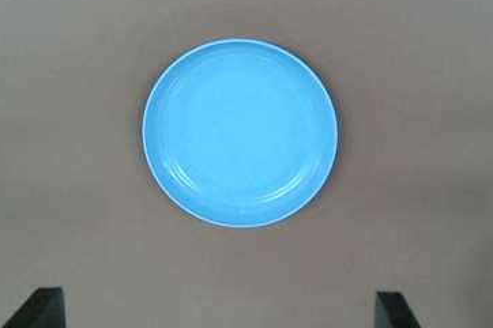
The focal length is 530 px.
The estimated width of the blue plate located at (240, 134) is 0.202 meters.
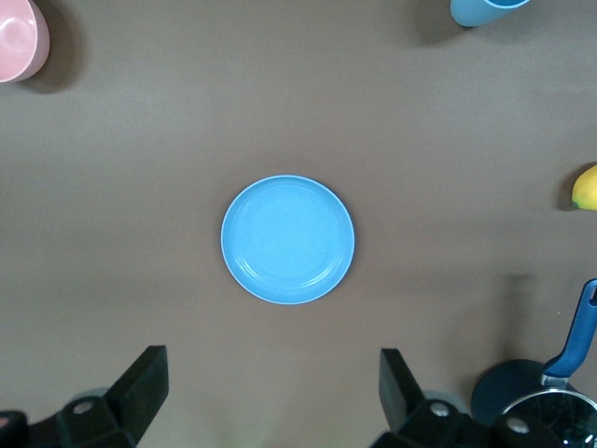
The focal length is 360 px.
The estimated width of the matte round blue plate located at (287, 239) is 0.202 meters.
